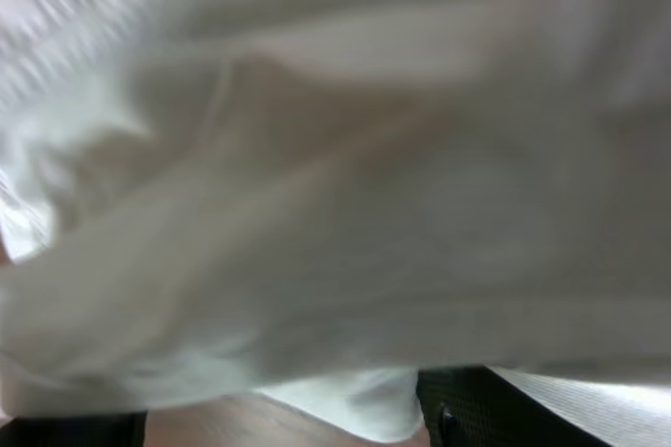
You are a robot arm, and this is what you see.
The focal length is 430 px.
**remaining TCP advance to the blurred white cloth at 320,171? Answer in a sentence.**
Projected onto the approach axis, the distance from the fingertips to the blurred white cloth at 320,171 comes to 7 mm.

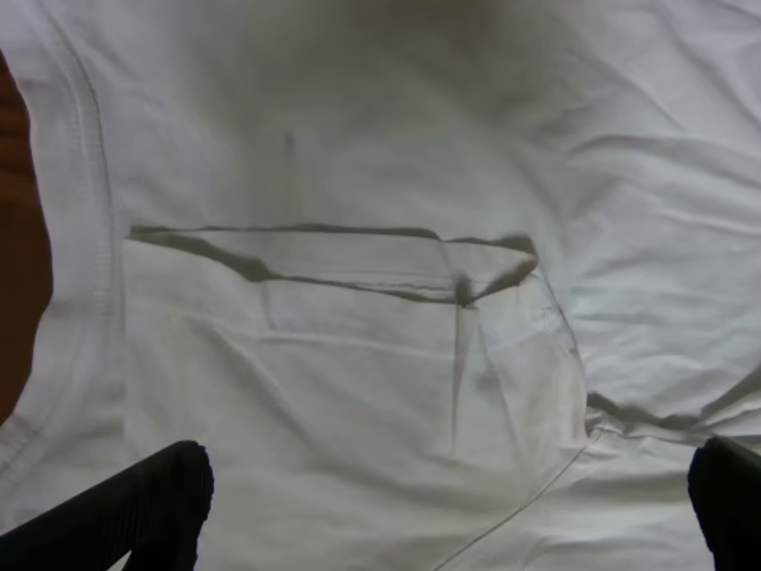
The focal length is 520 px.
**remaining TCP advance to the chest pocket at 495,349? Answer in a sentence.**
Projected onto the approach axis, the distance from the fingertips to the chest pocket at 495,349 comes to 115 mm.

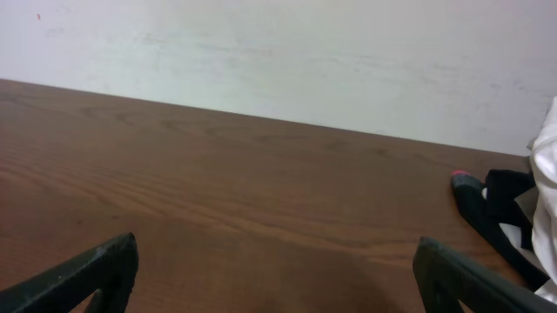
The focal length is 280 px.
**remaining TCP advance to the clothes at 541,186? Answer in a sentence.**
Projected onto the approach axis, the distance from the fingertips to the clothes at 541,186 comes to 160 mm.

